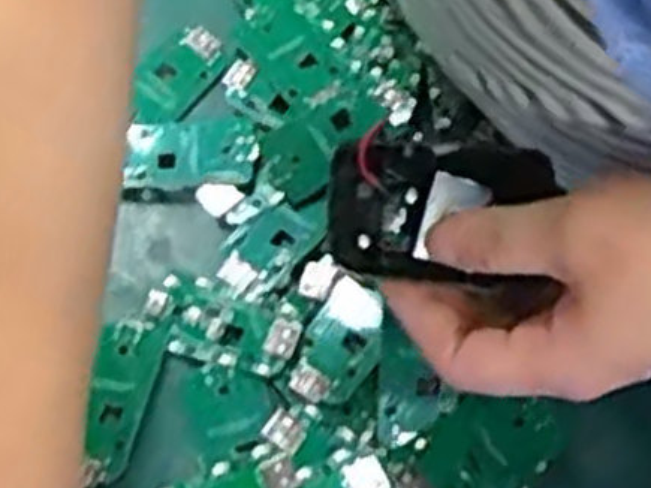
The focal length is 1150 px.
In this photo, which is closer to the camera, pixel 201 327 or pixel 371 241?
pixel 371 241

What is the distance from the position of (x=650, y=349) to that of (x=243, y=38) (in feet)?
0.838

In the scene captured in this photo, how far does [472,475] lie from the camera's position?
429 mm

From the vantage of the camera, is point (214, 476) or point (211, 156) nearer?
point (214, 476)

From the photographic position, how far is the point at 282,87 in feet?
1.617

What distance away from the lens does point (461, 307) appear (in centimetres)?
35.7

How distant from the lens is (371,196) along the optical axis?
0.365 metres

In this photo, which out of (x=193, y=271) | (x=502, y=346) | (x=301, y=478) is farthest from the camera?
(x=193, y=271)

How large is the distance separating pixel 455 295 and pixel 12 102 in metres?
0.153

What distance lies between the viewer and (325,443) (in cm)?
43.3

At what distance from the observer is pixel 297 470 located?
0.427m

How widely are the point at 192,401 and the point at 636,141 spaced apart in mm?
194

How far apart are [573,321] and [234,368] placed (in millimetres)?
168

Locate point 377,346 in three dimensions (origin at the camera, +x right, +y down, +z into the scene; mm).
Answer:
(20, 38, 444)

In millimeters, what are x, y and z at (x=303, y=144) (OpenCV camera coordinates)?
(-9, -42, 482)

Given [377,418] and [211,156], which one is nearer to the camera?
[377,418]

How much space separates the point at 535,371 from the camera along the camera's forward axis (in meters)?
0.333

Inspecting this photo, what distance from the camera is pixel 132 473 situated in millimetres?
435

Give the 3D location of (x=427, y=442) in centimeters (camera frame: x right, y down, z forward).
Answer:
(3.8, 7.2, 43.5)

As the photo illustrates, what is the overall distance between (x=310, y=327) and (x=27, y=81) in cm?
20.4

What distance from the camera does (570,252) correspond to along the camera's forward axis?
310mm

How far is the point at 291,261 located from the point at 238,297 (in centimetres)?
2.5

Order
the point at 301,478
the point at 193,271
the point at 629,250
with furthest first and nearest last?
the point at 193,271 → the point at 301,478 → the point at 629,250
